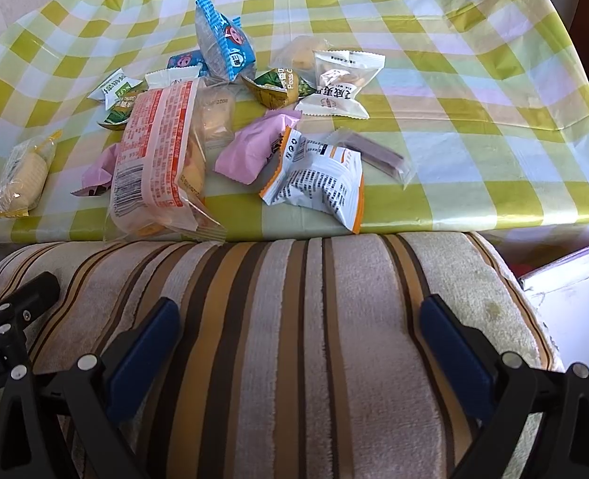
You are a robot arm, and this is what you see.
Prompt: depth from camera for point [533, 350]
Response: 3.4 inches.

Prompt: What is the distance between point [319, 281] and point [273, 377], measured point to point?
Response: 1.9 inches.

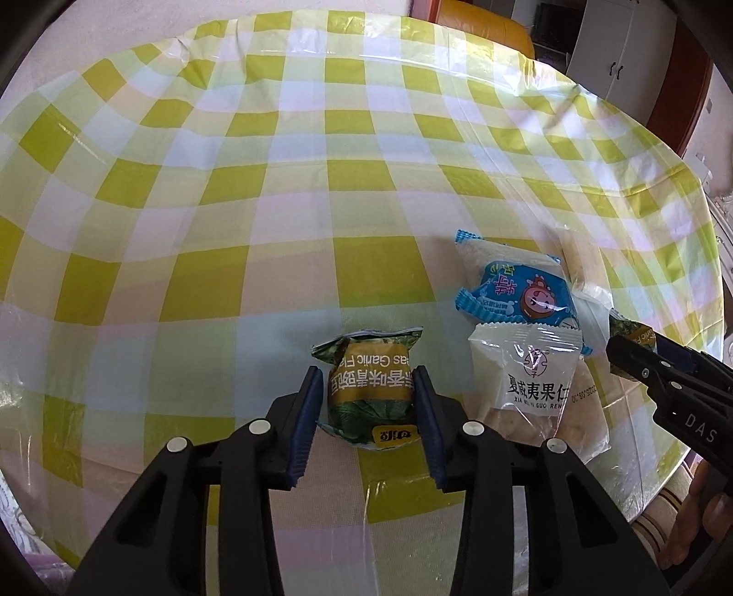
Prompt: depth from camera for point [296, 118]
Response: 10.8 inches.

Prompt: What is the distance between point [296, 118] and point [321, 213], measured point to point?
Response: 7.1 inches.

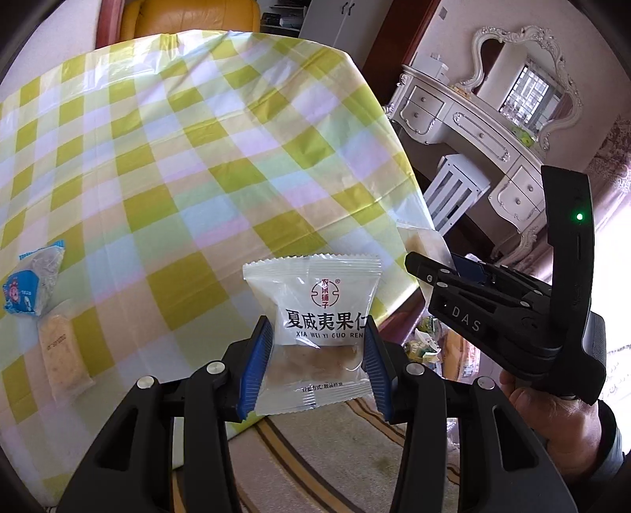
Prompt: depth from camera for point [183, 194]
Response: 9.1 inches.

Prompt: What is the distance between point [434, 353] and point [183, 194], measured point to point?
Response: 15.3 inches.

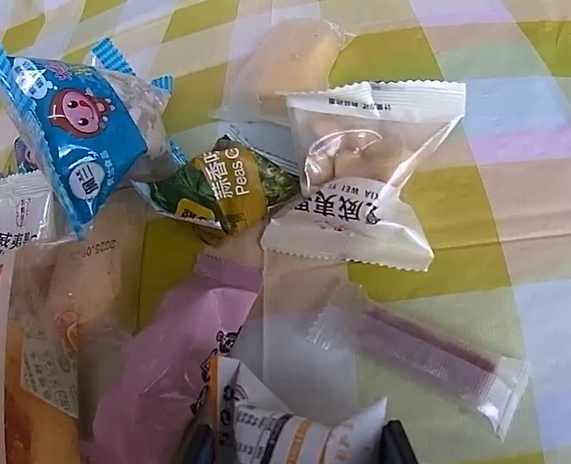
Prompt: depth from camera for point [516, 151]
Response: 6.9 inches.

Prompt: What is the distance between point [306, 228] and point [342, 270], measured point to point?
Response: 0.8 inches.

